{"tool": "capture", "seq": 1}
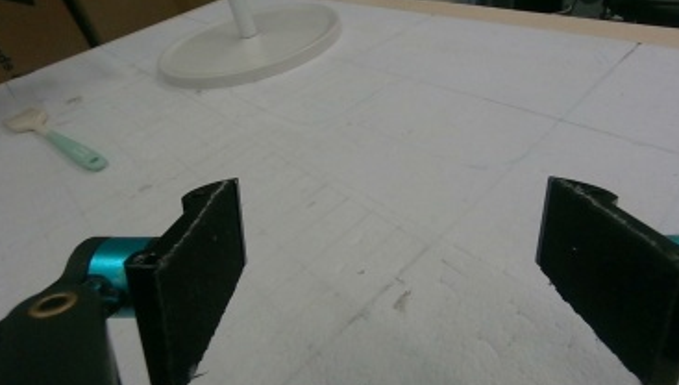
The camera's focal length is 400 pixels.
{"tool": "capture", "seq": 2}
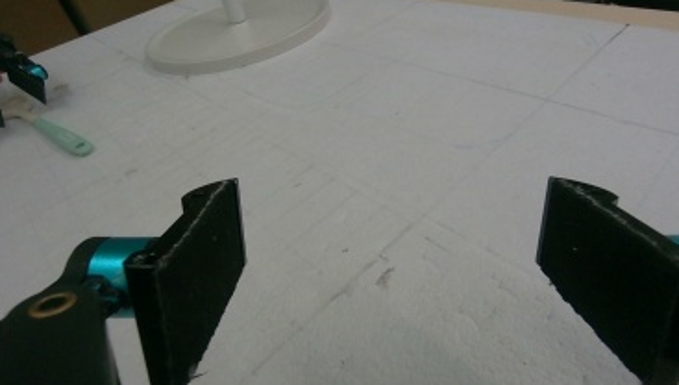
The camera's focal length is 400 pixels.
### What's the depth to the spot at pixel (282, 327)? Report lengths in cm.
16.4 cm.

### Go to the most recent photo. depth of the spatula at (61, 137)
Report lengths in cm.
32.7 cm.

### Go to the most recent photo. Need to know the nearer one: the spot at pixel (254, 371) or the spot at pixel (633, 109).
The spot at pixel (254, 371).

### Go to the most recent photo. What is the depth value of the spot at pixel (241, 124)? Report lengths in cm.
29.7 cm.

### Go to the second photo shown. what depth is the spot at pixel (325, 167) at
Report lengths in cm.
23.9 cm.

